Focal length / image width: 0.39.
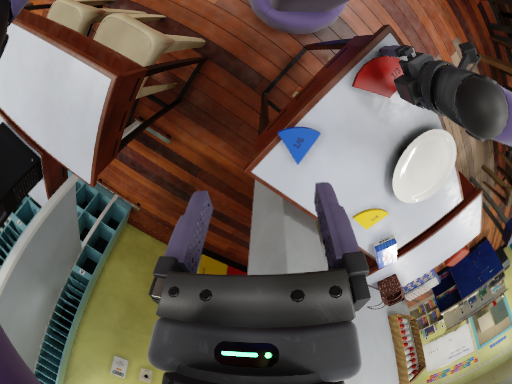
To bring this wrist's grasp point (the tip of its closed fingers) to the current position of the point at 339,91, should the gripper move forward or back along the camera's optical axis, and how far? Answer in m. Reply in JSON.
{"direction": "forward", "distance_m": 0.148}

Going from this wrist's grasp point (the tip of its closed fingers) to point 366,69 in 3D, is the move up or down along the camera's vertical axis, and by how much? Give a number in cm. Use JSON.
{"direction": "up", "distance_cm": 19.5}

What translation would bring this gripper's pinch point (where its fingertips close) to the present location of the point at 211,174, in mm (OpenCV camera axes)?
(-299, -119, 1180)

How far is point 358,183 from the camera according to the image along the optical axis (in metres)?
0.392

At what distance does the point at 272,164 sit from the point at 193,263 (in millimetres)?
298

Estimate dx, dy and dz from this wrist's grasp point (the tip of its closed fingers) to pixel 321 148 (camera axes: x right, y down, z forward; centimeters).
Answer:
(11.6, -8.2, 21.7)

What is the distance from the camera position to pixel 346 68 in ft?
0.830

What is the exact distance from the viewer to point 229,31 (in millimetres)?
756

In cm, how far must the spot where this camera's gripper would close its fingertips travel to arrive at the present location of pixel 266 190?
78.8

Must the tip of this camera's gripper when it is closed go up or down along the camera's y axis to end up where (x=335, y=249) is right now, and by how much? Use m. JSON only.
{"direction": "down", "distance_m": 0.023}

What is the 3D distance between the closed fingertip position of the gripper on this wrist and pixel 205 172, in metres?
1.226

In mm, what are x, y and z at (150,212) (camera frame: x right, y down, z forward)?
(-922, 179, 1586)

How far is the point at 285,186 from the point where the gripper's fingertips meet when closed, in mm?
282

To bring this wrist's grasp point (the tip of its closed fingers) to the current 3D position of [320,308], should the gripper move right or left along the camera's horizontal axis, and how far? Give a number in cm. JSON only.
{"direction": "right", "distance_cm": 1.7}

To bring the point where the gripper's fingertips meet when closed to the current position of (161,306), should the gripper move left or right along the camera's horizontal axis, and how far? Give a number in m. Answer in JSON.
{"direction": "left", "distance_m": 0.038}

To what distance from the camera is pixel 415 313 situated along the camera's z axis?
367.8cm

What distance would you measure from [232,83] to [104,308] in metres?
1.858

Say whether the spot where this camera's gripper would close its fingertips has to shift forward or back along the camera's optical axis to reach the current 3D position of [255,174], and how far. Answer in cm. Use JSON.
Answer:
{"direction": "forward", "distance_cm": 26.1}

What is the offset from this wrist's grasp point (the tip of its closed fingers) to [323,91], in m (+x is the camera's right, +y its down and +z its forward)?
(0.105, -0.164, 0.152)

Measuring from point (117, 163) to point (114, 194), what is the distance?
30.9 centimetres
